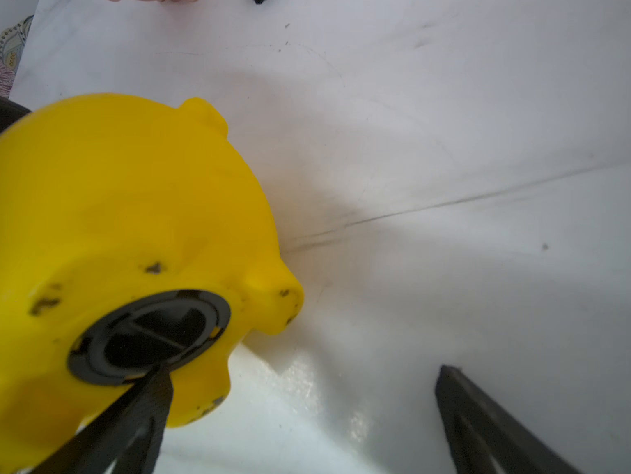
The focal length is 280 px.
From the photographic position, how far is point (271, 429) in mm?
129

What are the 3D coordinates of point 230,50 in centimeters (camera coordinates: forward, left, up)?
(17.2, 5.5, 11.2)

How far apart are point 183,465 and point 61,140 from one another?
0.162 meters

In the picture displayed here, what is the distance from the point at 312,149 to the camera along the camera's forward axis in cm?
13.6

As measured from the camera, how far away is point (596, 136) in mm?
91

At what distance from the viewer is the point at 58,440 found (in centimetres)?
7.4

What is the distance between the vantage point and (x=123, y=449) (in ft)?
0.240

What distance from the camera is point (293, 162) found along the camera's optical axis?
0.458ft

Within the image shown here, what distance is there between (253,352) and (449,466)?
8.8 cm

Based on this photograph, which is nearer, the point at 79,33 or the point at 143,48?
the point at 143,48

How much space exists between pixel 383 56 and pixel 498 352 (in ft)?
0.394

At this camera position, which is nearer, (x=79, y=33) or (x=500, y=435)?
(x=500, y=435)

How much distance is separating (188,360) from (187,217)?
0.053 meters

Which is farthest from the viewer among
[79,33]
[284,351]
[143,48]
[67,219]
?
[79,33]

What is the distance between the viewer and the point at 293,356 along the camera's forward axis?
0.129m

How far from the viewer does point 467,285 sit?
0.102 m

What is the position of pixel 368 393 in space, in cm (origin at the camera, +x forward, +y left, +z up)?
(11.3, -2.1, -5.8)
